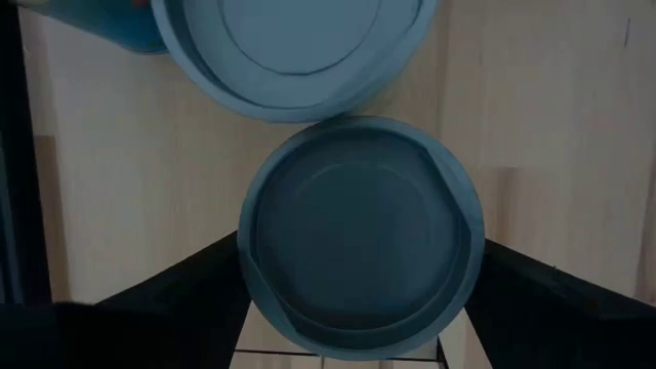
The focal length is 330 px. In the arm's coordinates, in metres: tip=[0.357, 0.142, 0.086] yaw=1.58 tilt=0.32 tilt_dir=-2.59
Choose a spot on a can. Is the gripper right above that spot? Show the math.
Can: at (358, 236)
Where the gripper would land: (360, 245)
Gap right in the image ≈ 0.000 m
Gap up in the image ≈ 0.006 m
Image right, in the arm's axes = (cos(yaw), sin(yaw)) = (cos(1.58), sin(1.58)) = (-0.009, 1.000)
Image up, in the arm's axes = (-sin(yaw), cos(yaw)) = (-1.000, -0.009)
Move = gap right · image right + gap up · image up = 0.000 · (-0.009, 1.000) + 0.006 · (-1.000, -0.009) = (-0.006, 0.000) m
Goal = tip + move = (0.357, 0.142) + (-0.006, 0.000) = (0.351, 0.142) m
Length of the move = √((-0.006)² + 0.000²) = 0.006 m
Lined up (within 0.02 m)? 0.006 < 0.02, so yes
